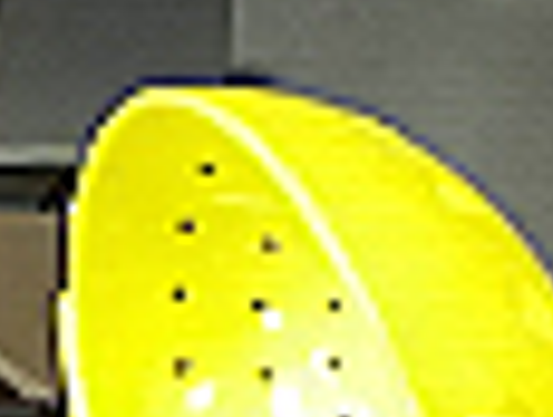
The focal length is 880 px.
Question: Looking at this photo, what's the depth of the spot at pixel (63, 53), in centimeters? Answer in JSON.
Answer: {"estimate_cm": 54.2}

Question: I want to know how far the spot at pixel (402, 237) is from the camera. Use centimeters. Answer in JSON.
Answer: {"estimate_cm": 13.7}

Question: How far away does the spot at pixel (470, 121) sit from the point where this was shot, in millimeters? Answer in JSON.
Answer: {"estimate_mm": 405}

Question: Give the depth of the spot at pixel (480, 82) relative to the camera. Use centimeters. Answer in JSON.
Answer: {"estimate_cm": 40.6}

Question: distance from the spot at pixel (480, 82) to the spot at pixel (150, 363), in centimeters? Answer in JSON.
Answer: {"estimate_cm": 25.4}

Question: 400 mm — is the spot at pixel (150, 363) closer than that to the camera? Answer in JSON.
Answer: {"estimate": true}

